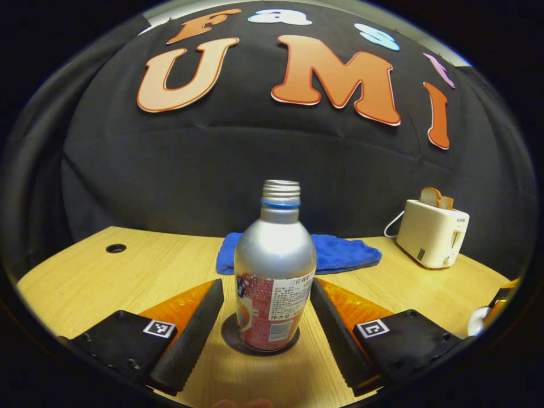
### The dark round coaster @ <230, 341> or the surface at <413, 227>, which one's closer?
The dark round coaster @ <230, 341>.

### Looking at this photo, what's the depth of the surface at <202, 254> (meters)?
0.346 meters.

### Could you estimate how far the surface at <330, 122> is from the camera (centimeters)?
37.1 centimeters.

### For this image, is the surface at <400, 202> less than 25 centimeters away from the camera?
No.

